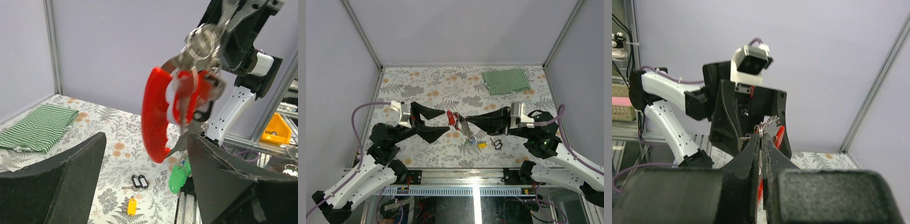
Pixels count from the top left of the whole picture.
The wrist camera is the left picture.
[INFO] lateral correction for the yellow key near 132,205: Left.
[INFO] the yellow key near 132,205 distance from viewpoint: 47.9 centimeters.
[INFO] TCP lateral offset to the red clip near 156,112: Right 0.9 centimeters.
[INFO] the red clip near 156,112 depth: 14.4 centimeters.
